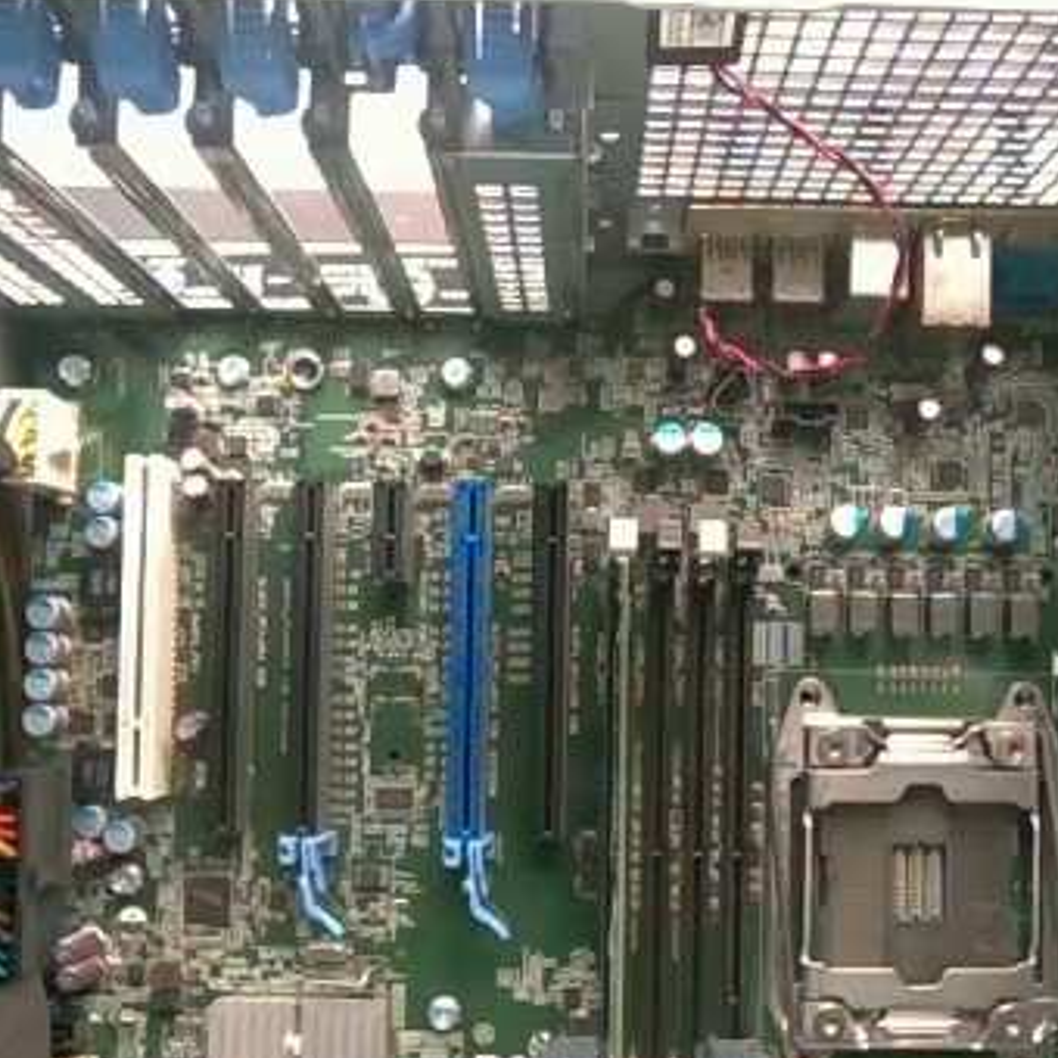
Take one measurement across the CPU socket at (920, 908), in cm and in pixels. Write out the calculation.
True size ≈ 8.4 cm
Edge pixels: (918, 1048), (923, 718)
Apparent size = √((923 − 918)² + (1048 − 718)²) = 330 px
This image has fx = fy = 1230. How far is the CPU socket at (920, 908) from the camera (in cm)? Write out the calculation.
Distance from the camera = focal length × true size ÷ apparent size = 1230 × 8.4 ÷ 330 = 31.3 cm
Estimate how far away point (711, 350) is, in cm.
32.3
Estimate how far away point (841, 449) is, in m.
0.323
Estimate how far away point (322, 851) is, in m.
0.312
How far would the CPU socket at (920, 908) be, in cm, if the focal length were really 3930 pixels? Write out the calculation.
Distance from the camera = focal length × true size ÷ apparent size = 3930 × 8.4 ÷ 330 = 100.0 cm
